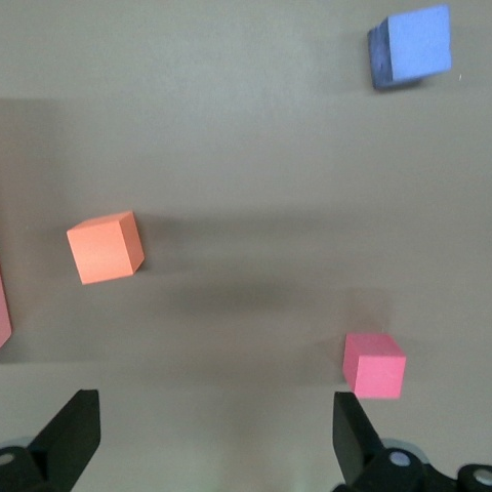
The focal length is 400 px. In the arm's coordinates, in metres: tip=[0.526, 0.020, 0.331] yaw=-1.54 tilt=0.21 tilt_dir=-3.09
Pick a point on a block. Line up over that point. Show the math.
Block: pixel (409, 43)
Where the gripper would land: (232, 219)
Gap right in the image: about 0.178 m
Gap up in the image: about 0.182 m
Image right, in the arm's axes = (cos(yaw), sin(yaw)) = (cos(-1.54), sin(-1.54)) = (0.031, -1.000)
Image up, in the arm's axes = (-sin(yaw), cos(yaw)) = (1.000, 0.031)
Move = gap right * image right + gap up * image up = 0.178 * (0.031, -1.000) + 0.182 * (1.000, 0.031) = (0.188, -0.172) m
Target = tip + move = (0.526, 0.020) + (0.188, -0.172) = (0.714, -0.152) m
Length of the move = sqrt(0.188^2 + (-0.172)^2) = 0.255 m
Lined up before the move (within 0.02 m)? 0.255 >= 0.02, so no
